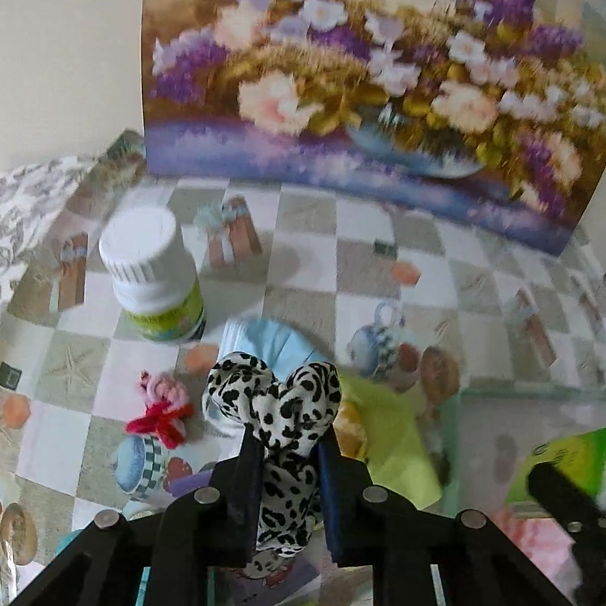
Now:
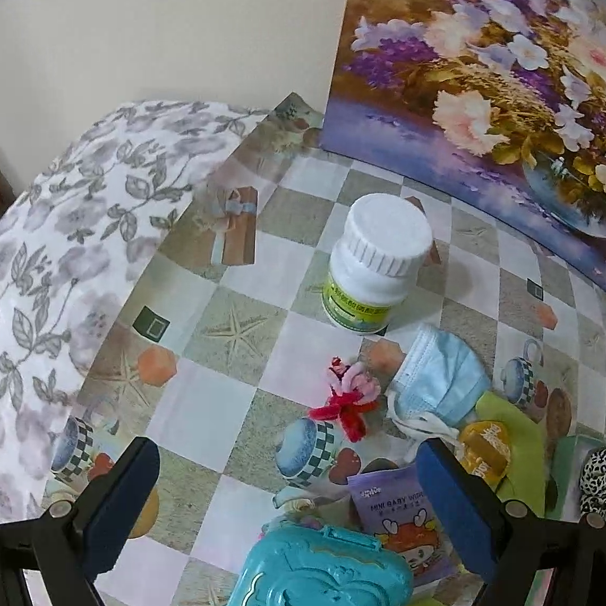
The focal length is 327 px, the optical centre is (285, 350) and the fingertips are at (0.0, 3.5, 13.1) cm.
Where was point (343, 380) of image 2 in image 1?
[148, 392]
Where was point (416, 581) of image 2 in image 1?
[281, 587]
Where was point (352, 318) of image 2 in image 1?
[148, 332]
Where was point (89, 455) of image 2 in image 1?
out of view
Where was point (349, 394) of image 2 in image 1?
[158, 405]
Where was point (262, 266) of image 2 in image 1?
[90, 303]
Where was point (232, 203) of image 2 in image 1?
[66, 252]
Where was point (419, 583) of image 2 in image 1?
[290, 589]
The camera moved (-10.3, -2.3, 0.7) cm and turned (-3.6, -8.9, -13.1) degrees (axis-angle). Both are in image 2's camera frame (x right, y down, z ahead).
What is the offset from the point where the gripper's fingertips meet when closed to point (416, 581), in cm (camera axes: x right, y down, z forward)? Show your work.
In image 1: (281, 587)
Lens distortion: too large to triangulate
Depth ≈ 17.8 cm
Right of the camera ≈ 9.5 cm
Down from the camera ≈ 16.6 cm
From the fingertips = (right, down, depth) - fingertips = (9.5, 16.6, 17.8) - (0.0, 3.5, 13.1) = (9.5, 13.1, 4.7) cm
Would the fingertips close on that exact spot? no
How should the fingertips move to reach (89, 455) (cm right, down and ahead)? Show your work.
In image 1: out of view, so can't triangulate
Depth ≈ 20.1 cm
Right of the camera ≈ -14.5 cm
Down from the camera ≈ 7.8 cm
From the fingertips = (right, down, depth) - fingertips = (-14.5, 7.8, 20.1) - (0.0, 3.5, 13.1) = (-14.5, 4.3, 7.0) cm
Would the fingertips close on that exact spot? no
